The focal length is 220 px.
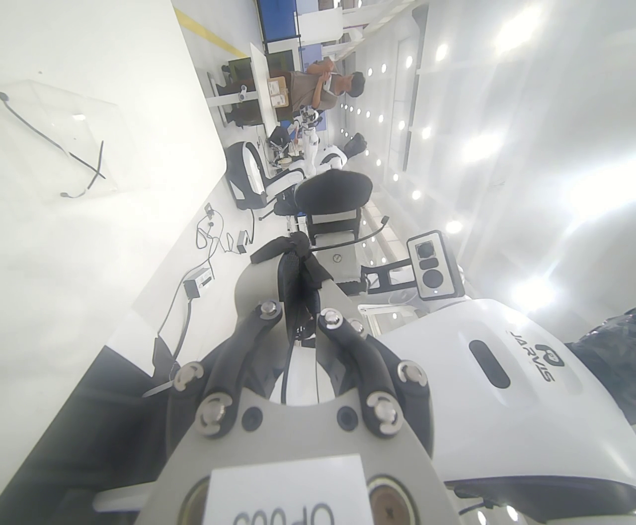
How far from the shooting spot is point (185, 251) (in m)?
1.538

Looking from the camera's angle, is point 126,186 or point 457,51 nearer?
point 126,186

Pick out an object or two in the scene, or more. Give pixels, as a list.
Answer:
- clear sheet (31, 164)
- zip tie (348, 242)

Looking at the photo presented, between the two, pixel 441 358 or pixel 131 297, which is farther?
pixel 441 358

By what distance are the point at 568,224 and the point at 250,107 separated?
4.138 meters

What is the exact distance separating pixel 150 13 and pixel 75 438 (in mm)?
847

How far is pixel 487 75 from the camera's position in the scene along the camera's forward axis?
3.262 metres

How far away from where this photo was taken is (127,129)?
32.0 centimetres

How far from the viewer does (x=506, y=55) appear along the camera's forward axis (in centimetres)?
300.0

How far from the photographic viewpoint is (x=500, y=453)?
282 millimetres

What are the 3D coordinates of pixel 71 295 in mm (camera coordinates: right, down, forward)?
(-234, 35, 221)

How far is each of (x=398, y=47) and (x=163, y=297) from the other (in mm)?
6755

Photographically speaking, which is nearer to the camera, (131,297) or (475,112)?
(131,297)

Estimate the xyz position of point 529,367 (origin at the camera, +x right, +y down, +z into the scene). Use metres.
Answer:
(0.307, 0.146, 0.305)

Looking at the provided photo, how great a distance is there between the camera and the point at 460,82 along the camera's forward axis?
12.022 feet

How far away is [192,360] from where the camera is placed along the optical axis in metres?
1.464

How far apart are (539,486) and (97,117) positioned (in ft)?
2.307

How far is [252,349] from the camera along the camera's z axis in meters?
0.079
